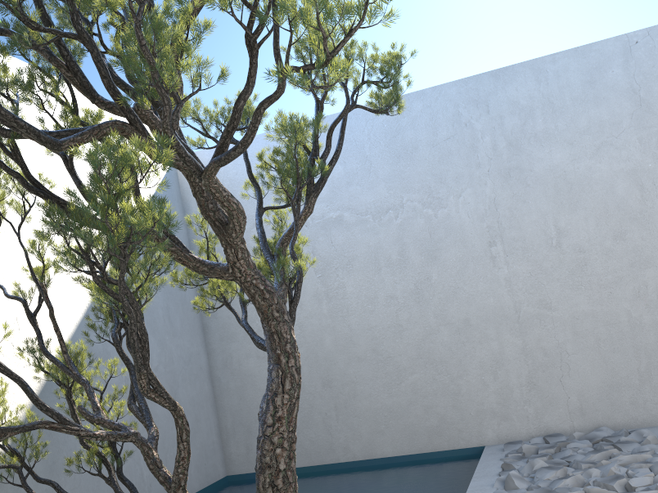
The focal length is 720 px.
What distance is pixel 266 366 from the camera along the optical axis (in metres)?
5.90

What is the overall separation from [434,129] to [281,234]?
243 centimetres

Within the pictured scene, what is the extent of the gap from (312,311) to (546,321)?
1.79 m

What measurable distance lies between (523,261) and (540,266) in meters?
0.13

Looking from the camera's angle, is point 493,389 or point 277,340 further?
point 493,389

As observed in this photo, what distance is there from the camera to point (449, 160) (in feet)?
18.4

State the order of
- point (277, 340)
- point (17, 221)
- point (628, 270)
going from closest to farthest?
point (277, 340) < point (17, 221) < point (628, 270)

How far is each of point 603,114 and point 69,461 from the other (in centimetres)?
423

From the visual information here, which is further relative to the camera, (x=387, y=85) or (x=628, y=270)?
(x=628, y=270)

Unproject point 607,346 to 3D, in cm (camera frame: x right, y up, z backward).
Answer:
(198, -71, -518)

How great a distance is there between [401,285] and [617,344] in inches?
62.9

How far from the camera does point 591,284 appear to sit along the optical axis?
5.25 meters

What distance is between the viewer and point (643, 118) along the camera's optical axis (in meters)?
5.25

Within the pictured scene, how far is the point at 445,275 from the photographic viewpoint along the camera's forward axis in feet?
18.2

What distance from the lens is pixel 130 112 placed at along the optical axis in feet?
8.17

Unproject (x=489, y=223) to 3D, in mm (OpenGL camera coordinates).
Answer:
(1198, 167, -5481)

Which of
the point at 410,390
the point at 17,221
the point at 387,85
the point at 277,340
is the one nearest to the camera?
the point at 277,340

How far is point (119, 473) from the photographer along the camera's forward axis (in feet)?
10.8

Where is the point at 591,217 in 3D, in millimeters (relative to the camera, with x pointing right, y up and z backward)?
(1873, 205, -5287)

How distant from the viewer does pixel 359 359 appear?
18.6 ft

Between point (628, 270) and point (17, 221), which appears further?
point (628, 270)

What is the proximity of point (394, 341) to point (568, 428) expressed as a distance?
1.41m

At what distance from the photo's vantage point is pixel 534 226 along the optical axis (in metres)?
5.39
